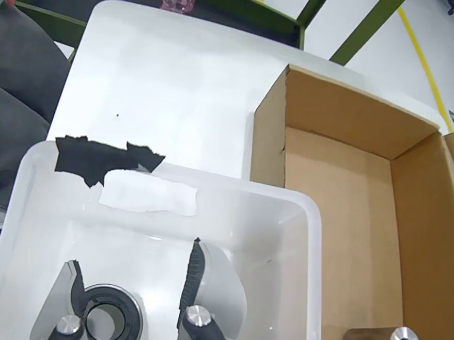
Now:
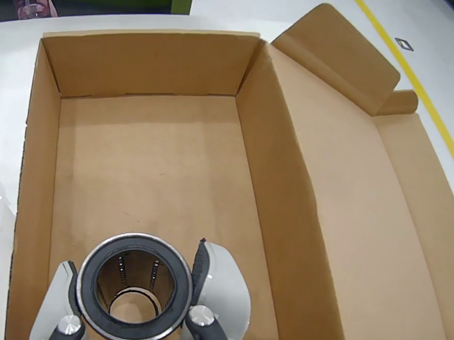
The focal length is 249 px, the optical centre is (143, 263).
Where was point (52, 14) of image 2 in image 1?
[189, 7]
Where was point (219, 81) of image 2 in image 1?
[388, 147]
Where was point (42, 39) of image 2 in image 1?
[288, 70]
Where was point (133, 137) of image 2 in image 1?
[315, 173]
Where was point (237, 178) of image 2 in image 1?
[388, 234]
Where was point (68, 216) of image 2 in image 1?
hidden
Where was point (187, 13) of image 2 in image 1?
[345, 64]
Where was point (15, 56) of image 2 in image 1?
[211, 58]
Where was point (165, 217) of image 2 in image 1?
[336, 253]
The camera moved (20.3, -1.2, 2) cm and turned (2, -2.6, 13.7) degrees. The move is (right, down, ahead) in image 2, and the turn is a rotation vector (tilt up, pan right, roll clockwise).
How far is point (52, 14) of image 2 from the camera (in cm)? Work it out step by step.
Match in image 1: (189, 7)
Lens distortion: too large to triangulate
Depth by eye ≈ 54.2 cm
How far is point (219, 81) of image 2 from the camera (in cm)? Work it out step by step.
Match in image 1: (388, 147)
Lens distortion: too large to triangulate
Depth by eye ≈ 26.3 cm
